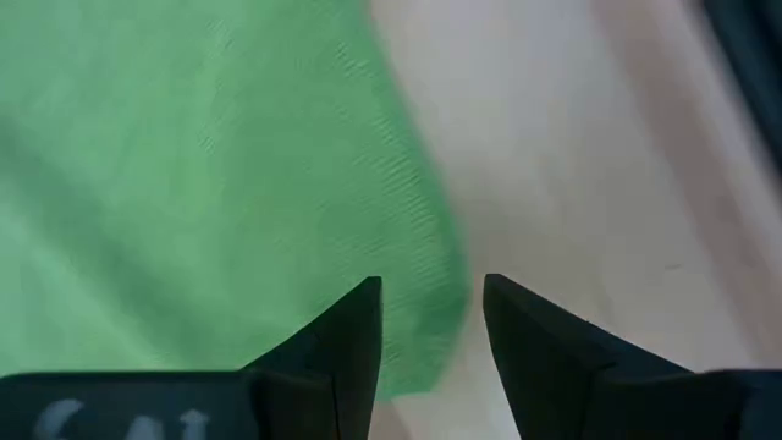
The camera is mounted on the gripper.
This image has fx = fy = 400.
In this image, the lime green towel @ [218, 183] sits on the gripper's left.
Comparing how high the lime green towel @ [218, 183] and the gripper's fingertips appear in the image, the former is higher.
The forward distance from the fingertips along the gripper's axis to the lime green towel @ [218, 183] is 3 centimeters.
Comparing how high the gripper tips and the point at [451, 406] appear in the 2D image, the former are higher.
